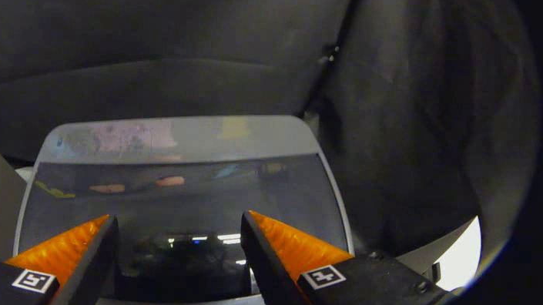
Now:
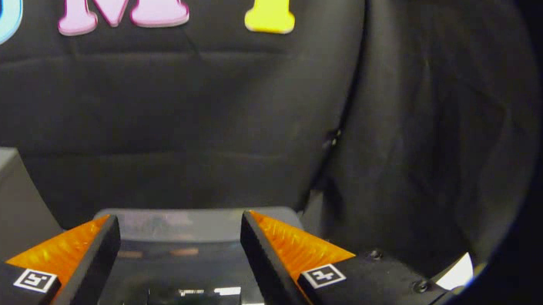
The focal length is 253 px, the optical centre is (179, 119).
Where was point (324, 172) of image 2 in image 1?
[321, 92]
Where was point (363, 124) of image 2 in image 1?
[364, 42]
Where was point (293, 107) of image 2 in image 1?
[287, 15]
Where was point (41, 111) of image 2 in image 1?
[0, 30]
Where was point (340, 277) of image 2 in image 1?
on the gripper
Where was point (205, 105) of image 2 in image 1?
[185, 6]
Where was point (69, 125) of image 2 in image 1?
[31, 42]
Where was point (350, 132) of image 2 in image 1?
[350, 51]
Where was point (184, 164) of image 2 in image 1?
[163, 77]
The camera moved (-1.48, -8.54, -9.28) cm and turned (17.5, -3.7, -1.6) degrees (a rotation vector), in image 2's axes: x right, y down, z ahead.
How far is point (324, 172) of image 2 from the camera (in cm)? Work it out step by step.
In image 1: (321, 92)
Lens distortion: too large to triangulate
Depth by eye ≈ 84.7 cm
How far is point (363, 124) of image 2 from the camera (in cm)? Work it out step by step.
In image 1: (364, 42)
Lens distortion: too large to triangulate
Depth by eye ≈ 66.6 cm
